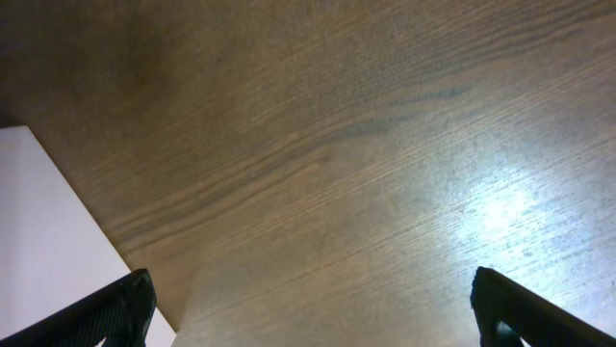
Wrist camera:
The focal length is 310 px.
Which sits further from the lens, point [613, 200] or point [67, 268]? Tell me briefly.
Answer:
Point [613, 200], by depth.
Which object lies further away from the lens, point [305, 149] or point [239, 311]? Tell me briefly.
Answer:
point [239, 311]
What's the depth to point [130, 196]? Tell me briefly.
Answer:
Maybe 218 millimetres.
